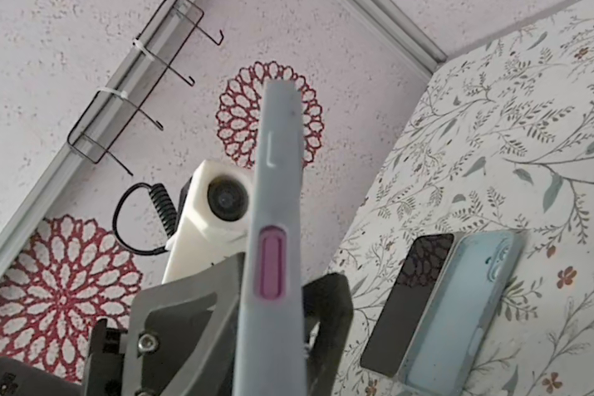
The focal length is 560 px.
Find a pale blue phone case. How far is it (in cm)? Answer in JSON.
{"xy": [482, 263], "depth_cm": 49.9}
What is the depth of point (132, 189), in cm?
71.3
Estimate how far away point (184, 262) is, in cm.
22.5
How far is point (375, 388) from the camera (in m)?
0.532
